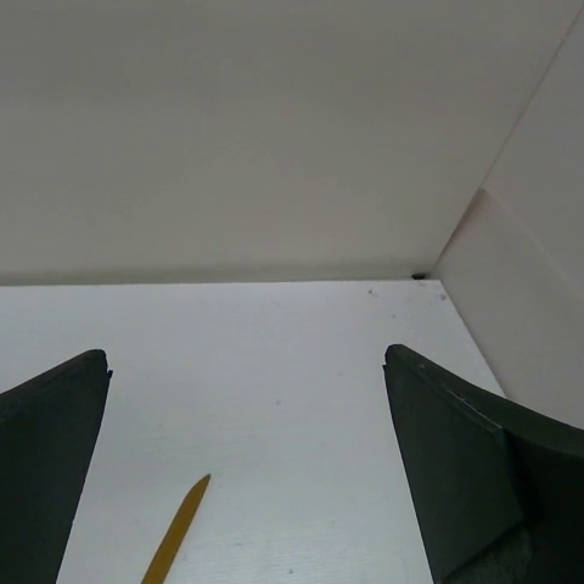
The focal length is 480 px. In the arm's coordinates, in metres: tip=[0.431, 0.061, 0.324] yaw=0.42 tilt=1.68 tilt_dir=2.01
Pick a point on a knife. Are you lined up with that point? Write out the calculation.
Knife: pixel (175, 535)
Spot straight below the gripper: below the picture
Offset right in the picture: about -0.026 m
Offset up in the picture: about 0.050 m
Picture right, in the arm's axes = (cos(yaw), sin(yaw)) = (cos(0.42), sin(0.42)) = (0.913, 0.408)
Picture up, in the arm's axes = (-sin(yaw), cos(yaw)) = (-0.408, 0.913)
Move = offset right * picture right + offset up * picture up = -0.026 * (0.913, 0.408) + 0.050 * (-0.408, 0.913) = (-0.044, 0.035) m
Target = tip + move = (0.431, 0.061) + (-0.044, 0.035) = (0.387, 0.096) m
Length of the move = sqrt((-0.044)^2 + 0.035^2) = 0.056 m
Lined up (within 0.02 m)? 0.056 >= 0.02, so no
